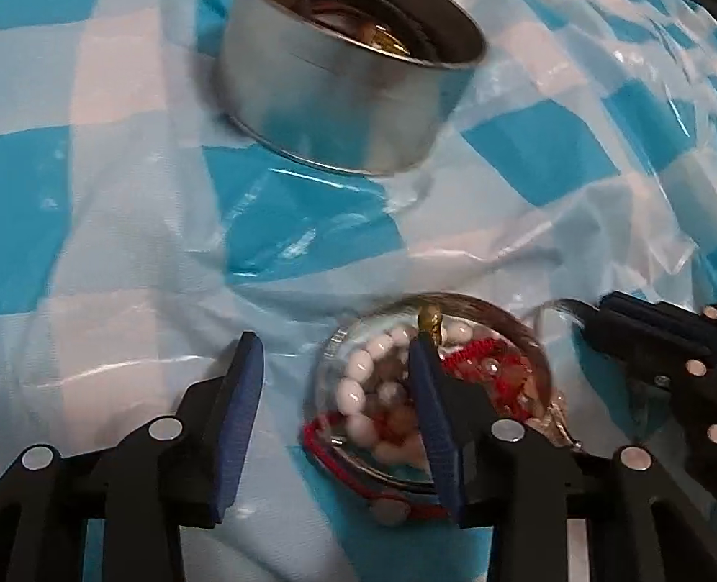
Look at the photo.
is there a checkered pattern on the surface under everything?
yes, the surface has a checkered pattern.
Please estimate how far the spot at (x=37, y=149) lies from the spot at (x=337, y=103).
Just about 94 millimetres.
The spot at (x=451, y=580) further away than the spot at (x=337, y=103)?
nope
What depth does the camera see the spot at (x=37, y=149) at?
Its depth is about 102 millimetres.
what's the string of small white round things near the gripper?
it looks like a beaded bracelet or necklace.
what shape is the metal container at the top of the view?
it's round, like a short cylinder.
